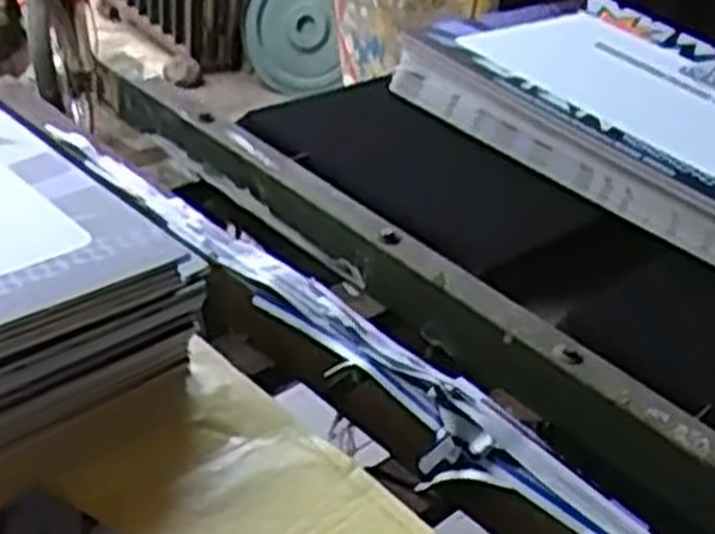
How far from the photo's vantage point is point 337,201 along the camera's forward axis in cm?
100.5

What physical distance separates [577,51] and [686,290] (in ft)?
1.456

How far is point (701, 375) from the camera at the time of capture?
1001 mm

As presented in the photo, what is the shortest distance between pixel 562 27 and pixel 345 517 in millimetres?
922

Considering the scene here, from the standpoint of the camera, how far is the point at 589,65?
4.252 feet

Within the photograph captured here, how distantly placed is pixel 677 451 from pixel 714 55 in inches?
31.87

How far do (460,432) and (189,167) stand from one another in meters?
0.561

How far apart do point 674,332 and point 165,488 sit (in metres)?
0.578

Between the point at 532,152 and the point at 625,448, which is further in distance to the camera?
the point at 532,152

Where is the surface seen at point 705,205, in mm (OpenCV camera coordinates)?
(367, -64, 1036)

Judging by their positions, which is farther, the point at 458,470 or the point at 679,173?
the point at 679,173

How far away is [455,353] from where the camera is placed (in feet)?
2.856

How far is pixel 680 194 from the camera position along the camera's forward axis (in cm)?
105.6

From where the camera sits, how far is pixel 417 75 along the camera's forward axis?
127.8 cm

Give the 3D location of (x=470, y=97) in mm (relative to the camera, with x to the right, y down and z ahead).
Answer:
(141, -210, 1241)

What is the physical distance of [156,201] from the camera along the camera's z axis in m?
0.937

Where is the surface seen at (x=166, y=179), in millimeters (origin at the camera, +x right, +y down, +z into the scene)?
(-216, -99, 1141)

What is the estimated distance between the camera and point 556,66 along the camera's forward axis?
4.163 feet

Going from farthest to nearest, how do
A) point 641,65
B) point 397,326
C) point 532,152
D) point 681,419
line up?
1. point 641,65
2. point 532,152
3. point 397,326
4. point 681,419

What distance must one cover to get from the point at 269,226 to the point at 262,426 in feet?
1.061

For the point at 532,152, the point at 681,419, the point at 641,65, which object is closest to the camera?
the point at 681,419

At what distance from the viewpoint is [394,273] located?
2.989 feet
